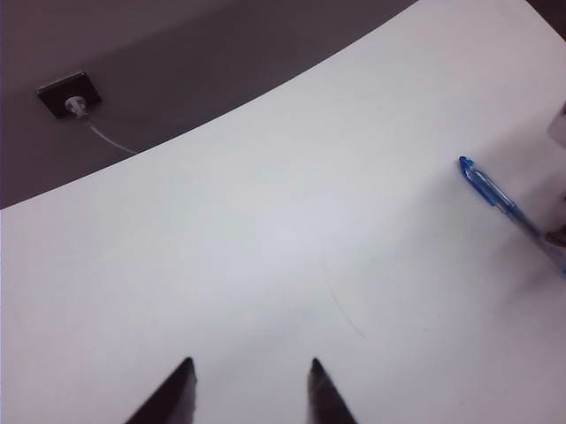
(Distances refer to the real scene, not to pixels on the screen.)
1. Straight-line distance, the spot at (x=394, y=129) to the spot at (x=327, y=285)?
0.167 m
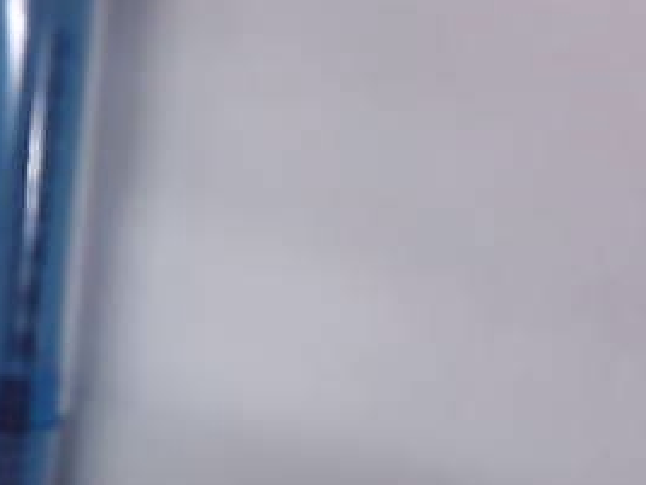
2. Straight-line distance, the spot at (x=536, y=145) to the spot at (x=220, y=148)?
0.029 m
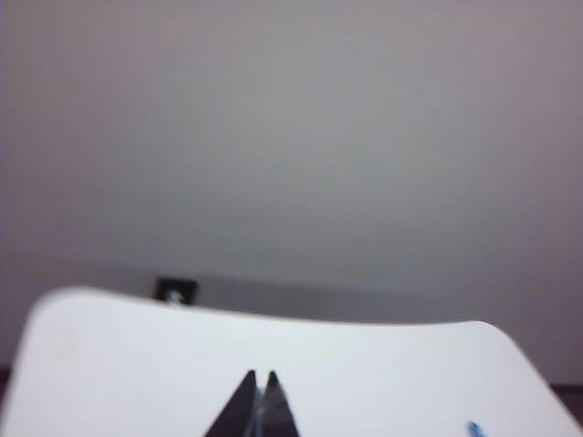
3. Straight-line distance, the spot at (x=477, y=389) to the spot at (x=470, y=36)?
0.555 m
